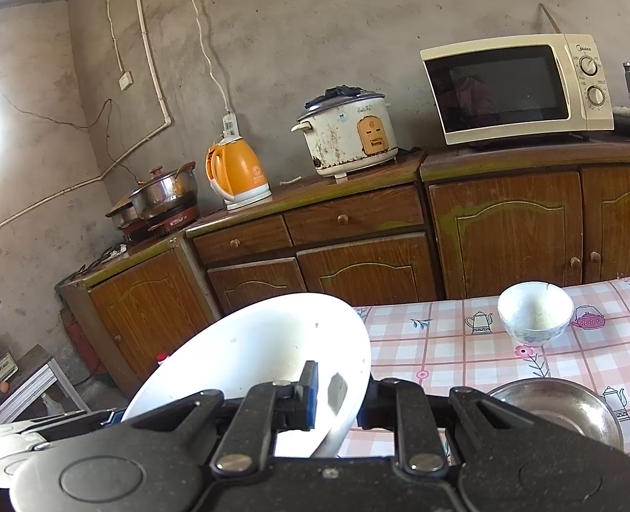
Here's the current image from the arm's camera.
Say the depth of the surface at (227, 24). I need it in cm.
115.3 cm
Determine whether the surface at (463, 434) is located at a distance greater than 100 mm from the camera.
nope
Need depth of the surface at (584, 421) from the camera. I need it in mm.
252 mm
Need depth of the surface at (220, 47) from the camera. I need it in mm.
1217 mm
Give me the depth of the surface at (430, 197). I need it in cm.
70.5 cm
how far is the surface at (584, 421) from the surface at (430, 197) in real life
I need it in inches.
22.1 in
